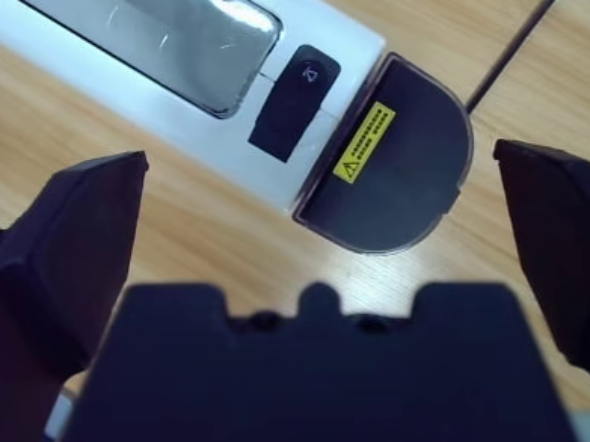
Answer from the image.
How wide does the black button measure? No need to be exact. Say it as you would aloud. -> twenty millimetres
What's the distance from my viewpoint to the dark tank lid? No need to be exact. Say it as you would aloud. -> two hundred forty millimetres
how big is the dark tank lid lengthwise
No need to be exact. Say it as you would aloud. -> one hundred millimetres
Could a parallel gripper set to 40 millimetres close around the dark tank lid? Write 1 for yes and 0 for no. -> 0
